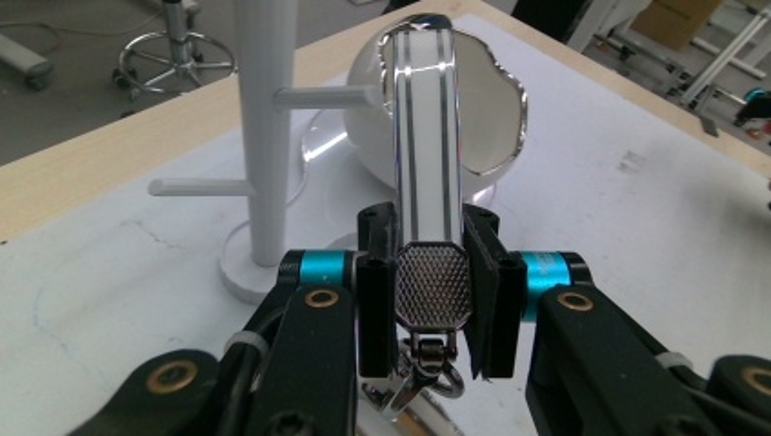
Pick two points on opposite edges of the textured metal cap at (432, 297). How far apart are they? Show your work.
Actual size: about 2.0 cm
Edges: (432, 242), (432, 331)
Size in pixels = 331 - 242 = 89 px
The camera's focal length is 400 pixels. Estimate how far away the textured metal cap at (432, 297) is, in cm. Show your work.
Depth = focal length * actual size / size in pixels = 400 * 2.0 / 89 = 9.0 cm
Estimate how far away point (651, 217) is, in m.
0.383
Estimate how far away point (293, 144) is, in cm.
31.2
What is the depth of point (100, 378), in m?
0.196
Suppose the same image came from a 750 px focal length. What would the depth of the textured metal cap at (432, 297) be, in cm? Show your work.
Depth = focal length * actual size / size in pixels = 750 * 2.0 / 89 = 16.9 cm
